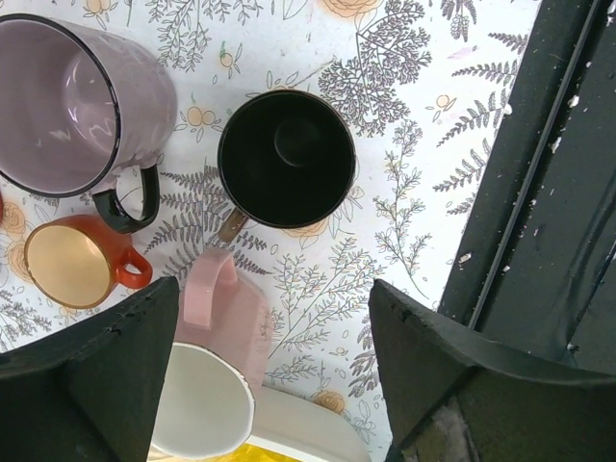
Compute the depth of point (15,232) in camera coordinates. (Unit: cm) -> Approximately 32.3cm
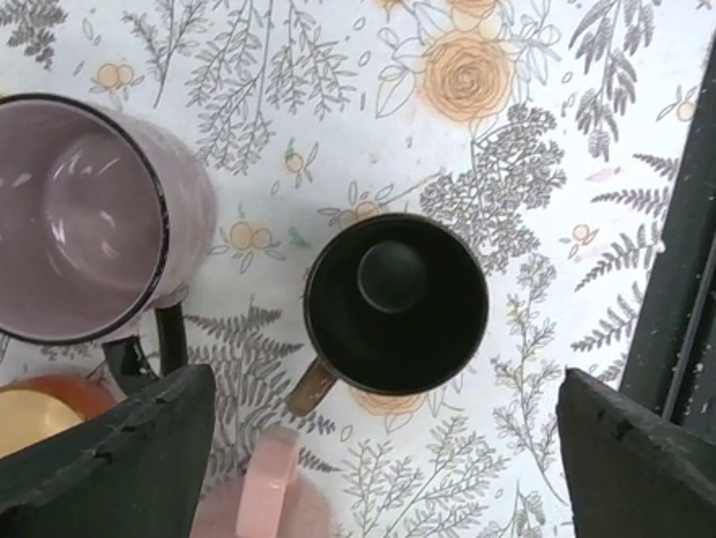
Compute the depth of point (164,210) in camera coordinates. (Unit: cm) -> Approximately 25.0cm
